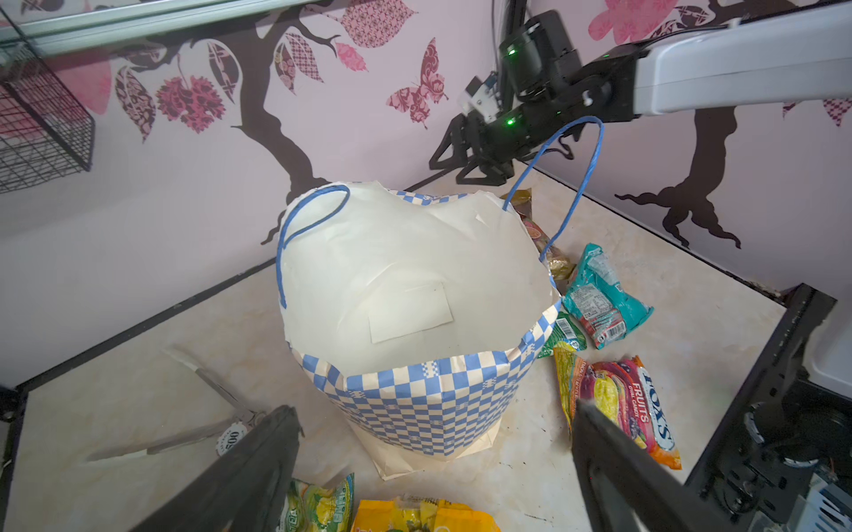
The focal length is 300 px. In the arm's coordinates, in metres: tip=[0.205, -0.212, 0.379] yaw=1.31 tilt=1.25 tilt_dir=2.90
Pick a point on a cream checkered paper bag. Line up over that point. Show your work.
Cream checkered paper bag: at (418, 292)
Going straight down, the gripper lands at: (449, 530)
Gap right in the picture ≈ -0.039 m
Gap up in the picture ≈ 0.295 m
Picture right, in the arm's axes = (cos(yaw), sin(yaw)) = (cos(1.31), sin(1.31)) = (0.258, 0.966)
Picture up, in the arm's axes = (-sin(yaw), cos(yaw)) = (-0.966, 0.258)
Move = gap right · picture right + gap up · picture up = -0.039 · (0.258, 0.966) + 0.295 · (-0.966, 0.258) = (-0.295, 0.038) m
Target = tip + move = (0.205, -0.212) + (-0.295, 0.038) = (-0.090, -0.174) m
Distance to move = √((-0.295)² + 0.038²) = 0.297 m
Lined up already (within 0.02 m)? 0.297 ≥ 0.02, so no
